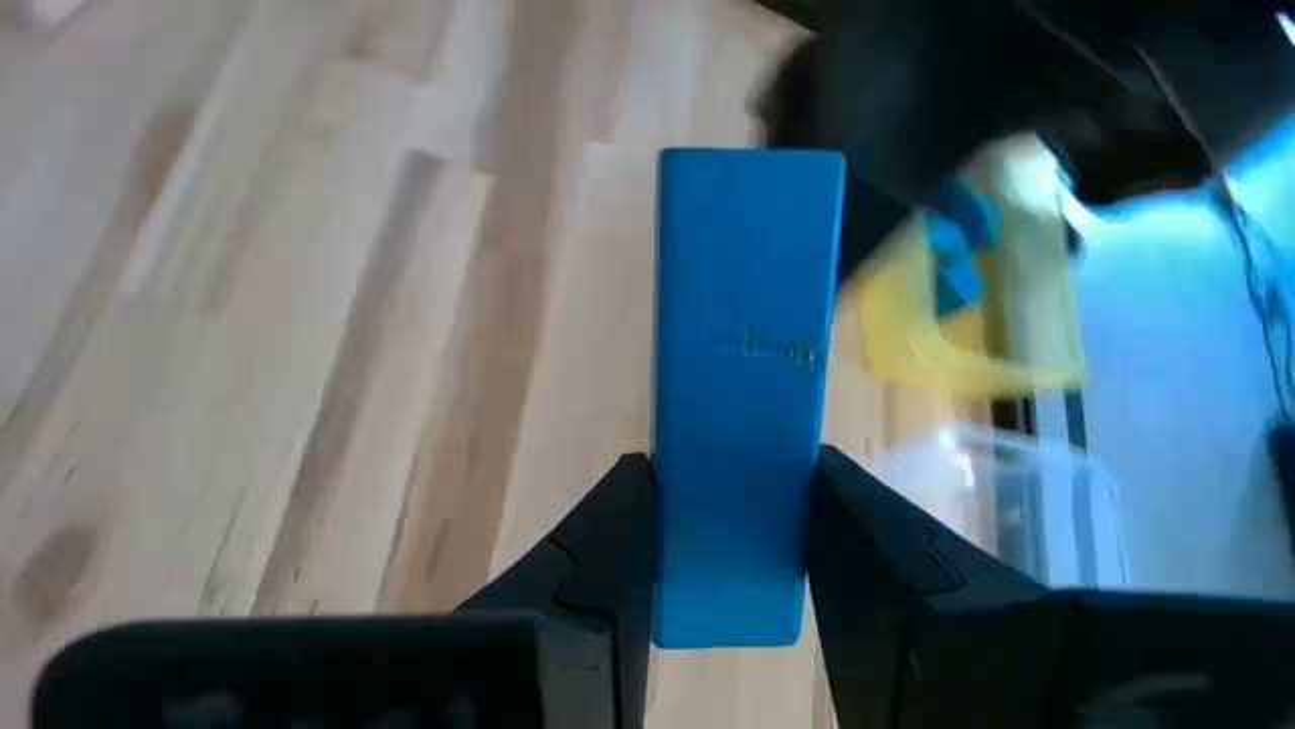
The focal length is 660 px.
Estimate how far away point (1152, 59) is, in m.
0.135
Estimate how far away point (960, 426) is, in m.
0.447
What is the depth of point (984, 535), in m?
0.425
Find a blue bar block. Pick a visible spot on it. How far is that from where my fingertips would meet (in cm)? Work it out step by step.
Where the fingertips would meet: at (723, 477), depth ≈ 10.9 cm
Blue bar block: at (749, 347), depth ≈ 8.9 cm
Forward = object depth − fingertip depth = 8.9 − 10.9 = -2.0 cm
Right of the fingertips ≈ 0.2 cm
Down from the fingertips ≈ -2.1 cm
Distance = √(forward² + right² + down²) = √((-2.0)² + 0.2² + (-2.1)²) = 2.9 cm
